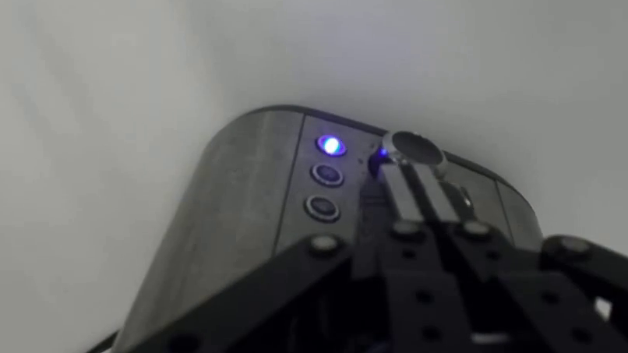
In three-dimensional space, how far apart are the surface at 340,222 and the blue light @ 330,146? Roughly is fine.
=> Straight-line distance, the surface at 340,222 to the blue light @ 330,146: 4 cm.
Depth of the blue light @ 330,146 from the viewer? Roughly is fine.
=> The blue light @ 330,146 appears at a camera distance of 21 cm.
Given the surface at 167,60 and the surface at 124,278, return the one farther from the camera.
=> Looking at the surface at 167,60 and the surface at 124,278, the one further back is the surface at 124,278.
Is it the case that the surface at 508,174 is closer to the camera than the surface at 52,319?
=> yes
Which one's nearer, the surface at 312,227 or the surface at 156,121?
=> Comparing the surface at 312,227 with the surface at 156,121, the nearer to the camera is the surface at 312,227.
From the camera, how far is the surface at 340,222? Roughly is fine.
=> Looking through the camera, the surface at 340,222 is about 18 cm away.
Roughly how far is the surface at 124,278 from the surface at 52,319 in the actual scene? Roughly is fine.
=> The surface at 52,319 lies at a distance from the surface at 124,278 of about 6 cm.
